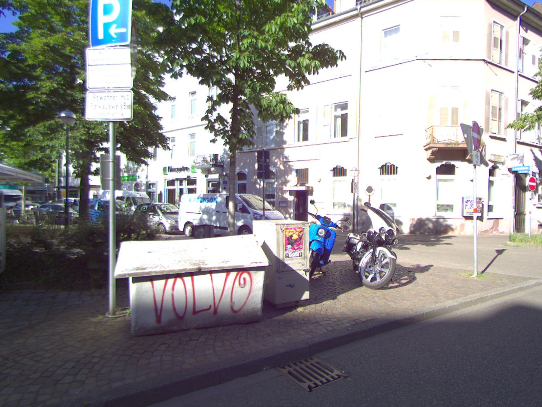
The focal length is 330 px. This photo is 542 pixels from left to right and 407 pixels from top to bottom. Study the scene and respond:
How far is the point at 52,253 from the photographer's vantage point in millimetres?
6042

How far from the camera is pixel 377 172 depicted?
783 inches

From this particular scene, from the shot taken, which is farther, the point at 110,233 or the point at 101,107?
the point at 110,233

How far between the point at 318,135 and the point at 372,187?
512cm

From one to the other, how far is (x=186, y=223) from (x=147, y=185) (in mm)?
21925

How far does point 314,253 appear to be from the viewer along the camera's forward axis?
609 cm

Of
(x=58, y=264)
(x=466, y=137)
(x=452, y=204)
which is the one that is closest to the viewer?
(x=58, y=264)

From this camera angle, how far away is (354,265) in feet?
23.8

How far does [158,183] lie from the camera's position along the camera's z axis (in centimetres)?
3393

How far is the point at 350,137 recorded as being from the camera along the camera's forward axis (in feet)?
68.3

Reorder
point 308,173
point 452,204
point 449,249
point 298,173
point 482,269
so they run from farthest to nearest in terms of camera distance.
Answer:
1. point 298,173
2. point 308,173
3. point 452,204
4. point 449,249
5. point 482,269

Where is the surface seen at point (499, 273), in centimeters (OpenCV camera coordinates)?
(500, 147, 702)

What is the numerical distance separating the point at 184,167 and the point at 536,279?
28576mm

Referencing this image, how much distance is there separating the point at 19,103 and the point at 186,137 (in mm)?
17650

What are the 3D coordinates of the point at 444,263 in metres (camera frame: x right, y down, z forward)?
(4.60, 1.51, 8.56)

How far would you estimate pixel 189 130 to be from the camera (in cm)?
3099

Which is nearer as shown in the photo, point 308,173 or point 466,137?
point 466,137

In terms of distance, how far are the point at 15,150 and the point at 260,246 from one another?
26.2 m

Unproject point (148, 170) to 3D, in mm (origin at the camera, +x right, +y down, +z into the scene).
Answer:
(-12455, -3243, 34948)

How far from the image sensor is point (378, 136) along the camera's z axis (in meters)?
19.7

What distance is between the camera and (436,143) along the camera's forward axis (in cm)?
1727

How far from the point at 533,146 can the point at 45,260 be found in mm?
26550

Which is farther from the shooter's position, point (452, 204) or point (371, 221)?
point (452, 204)
